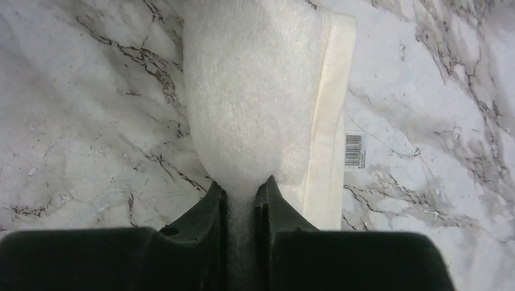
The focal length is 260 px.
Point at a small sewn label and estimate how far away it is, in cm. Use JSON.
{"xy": [354, 136], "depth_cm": 19.3}
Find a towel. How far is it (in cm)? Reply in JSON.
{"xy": [269, 48], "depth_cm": 12.3}
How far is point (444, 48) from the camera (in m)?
0.211
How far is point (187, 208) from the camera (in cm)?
16.4
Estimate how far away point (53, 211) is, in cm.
14.4
